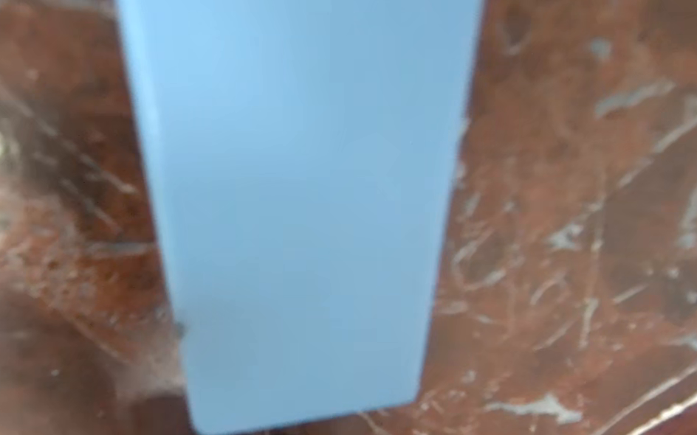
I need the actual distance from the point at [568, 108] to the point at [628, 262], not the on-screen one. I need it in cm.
That's roughly 3.1cm.
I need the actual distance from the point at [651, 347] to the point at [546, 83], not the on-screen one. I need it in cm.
That's roughly 5.8cm.
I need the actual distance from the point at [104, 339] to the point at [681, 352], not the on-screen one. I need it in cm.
That's roughly 10.2cm.
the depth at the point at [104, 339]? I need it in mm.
I'd estimate 64mm.
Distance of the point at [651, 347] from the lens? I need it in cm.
10.2cm from the camera.
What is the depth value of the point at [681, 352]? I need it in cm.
It's 10.5cm away.
